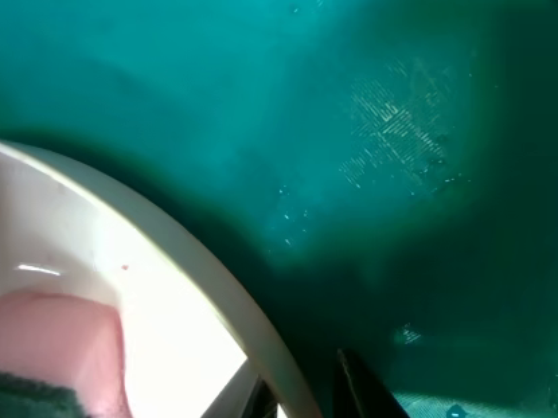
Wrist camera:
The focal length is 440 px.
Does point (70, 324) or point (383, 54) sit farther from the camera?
point (70, 324)
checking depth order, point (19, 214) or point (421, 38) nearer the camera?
point (421, 38)
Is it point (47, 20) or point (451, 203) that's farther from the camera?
point (47, 20)
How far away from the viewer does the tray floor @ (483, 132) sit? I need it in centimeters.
7.3
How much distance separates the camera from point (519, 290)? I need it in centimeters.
7.8
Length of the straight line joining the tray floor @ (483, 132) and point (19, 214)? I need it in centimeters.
11.5
